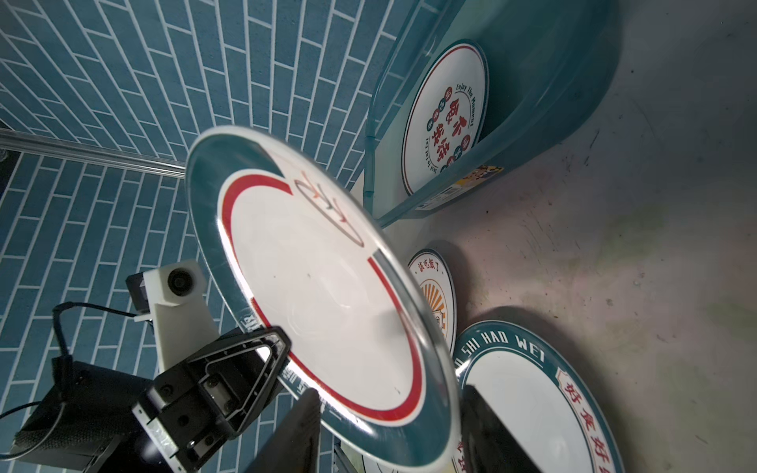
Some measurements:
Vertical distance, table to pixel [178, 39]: 0.404 metres
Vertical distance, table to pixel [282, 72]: 0.235 metres
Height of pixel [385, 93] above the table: 0.030 metres
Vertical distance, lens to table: 0.225 metres
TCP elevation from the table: 0.183 metres
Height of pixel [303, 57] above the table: 0.202 metres
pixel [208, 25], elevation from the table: 0.353 metres
